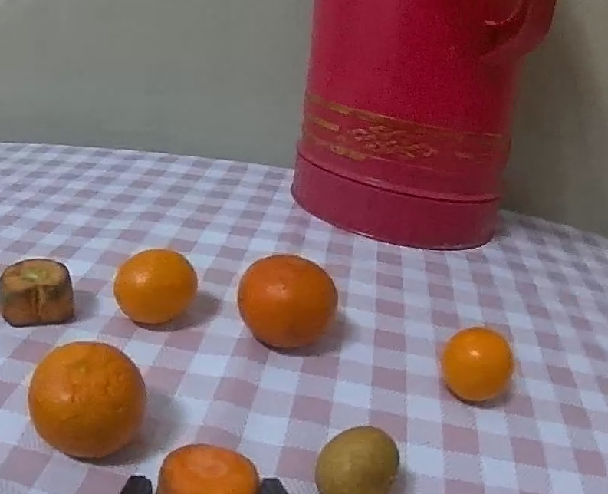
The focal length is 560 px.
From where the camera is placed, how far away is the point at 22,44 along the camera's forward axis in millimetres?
489

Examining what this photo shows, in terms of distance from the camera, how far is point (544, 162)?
471 mm

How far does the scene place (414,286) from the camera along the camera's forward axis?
0.31 m

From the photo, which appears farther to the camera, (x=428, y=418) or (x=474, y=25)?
(x=474, y=25)

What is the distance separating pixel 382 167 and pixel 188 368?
187mm

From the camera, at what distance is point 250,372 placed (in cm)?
22.1

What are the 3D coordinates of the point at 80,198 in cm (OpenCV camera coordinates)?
(-14.9, -3.7, 36.7)

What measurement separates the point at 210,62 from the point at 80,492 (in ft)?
1.33

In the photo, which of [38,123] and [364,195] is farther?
[38,123]

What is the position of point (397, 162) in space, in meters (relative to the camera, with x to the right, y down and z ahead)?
(0.058, -0.052, 0.345)

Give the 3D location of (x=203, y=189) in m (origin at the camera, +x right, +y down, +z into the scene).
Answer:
(-0.070, -0.042, 0.403)

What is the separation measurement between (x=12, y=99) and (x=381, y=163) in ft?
1.26

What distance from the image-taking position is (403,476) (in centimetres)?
18.1

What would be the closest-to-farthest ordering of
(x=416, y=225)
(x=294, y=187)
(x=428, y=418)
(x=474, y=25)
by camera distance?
(x=428, y=418) < (x=474, y=25) < (x=416, y=225) < (x=294, y=187)

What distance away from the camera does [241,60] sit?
479 mm

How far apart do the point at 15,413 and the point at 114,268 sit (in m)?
0.12

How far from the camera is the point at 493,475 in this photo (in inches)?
7.36

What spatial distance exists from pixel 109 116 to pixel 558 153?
40.8 cm

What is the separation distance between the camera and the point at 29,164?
429 millimetres

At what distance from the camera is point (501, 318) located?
0.963 ft

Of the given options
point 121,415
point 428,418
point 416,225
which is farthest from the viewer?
point 416,225

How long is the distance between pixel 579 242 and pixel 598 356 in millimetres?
178

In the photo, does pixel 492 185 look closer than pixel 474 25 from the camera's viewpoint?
No
